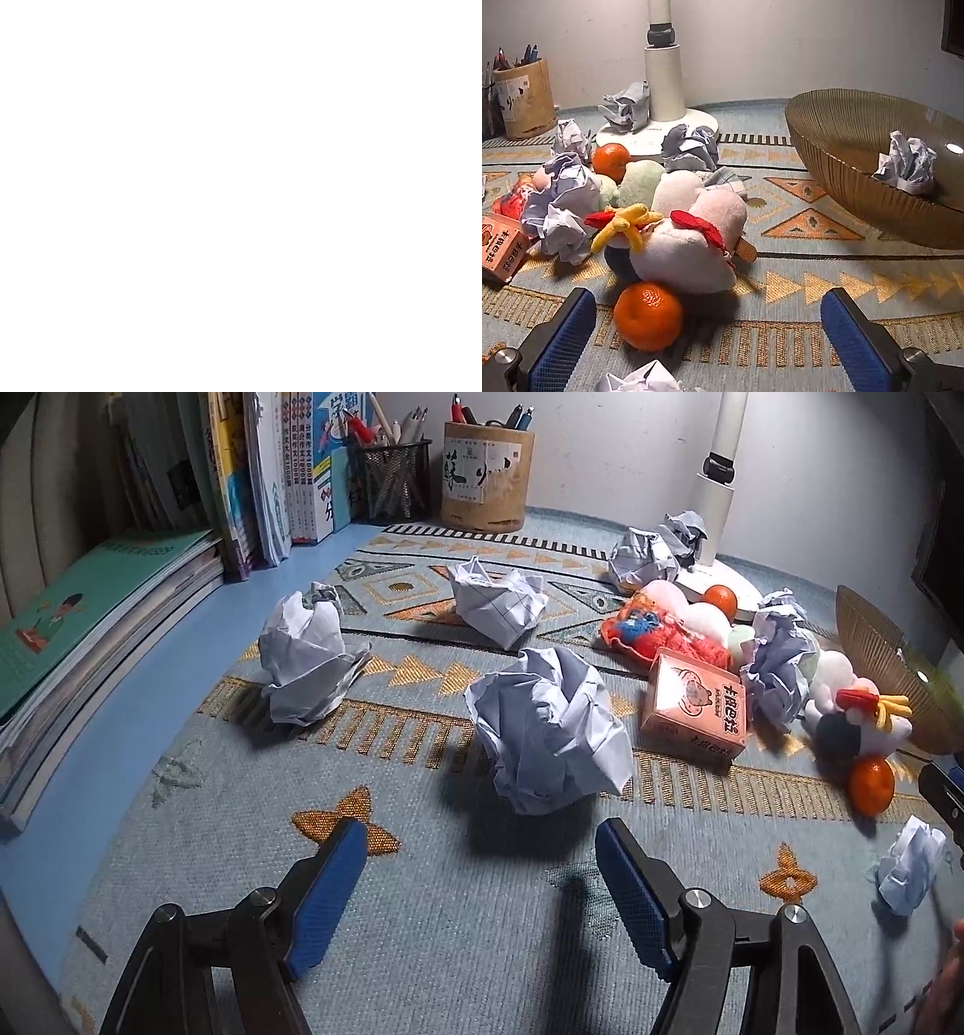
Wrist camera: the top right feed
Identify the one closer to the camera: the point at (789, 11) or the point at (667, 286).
The point at (667, 286).
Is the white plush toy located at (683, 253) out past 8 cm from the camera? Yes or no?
Yes.
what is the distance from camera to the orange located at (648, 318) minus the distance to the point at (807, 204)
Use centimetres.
-13.5 cm.
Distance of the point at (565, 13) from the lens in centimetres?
38.9 cm.
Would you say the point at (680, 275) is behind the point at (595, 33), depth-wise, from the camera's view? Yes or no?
No.
